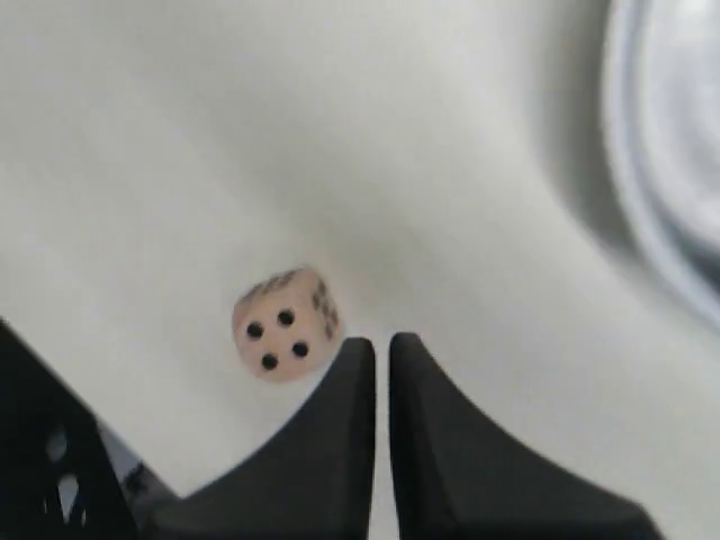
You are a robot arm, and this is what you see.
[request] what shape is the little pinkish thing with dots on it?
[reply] a cube with rounded corners
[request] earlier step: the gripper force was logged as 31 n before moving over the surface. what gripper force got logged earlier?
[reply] 31 n
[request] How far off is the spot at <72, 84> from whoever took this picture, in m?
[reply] 0.193
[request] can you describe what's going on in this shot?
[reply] a pinkish die with dark pips sits on a pale surface, just beyond the tips of two dark gripper fingers. part of a rounded whitish or silvery object shows at the upper right, and there's something dark in the lower left corner. the picture is a bit blurry.
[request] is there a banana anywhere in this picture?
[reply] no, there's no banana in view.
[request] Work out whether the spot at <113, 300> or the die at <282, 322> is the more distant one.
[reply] spot at <113, 300>
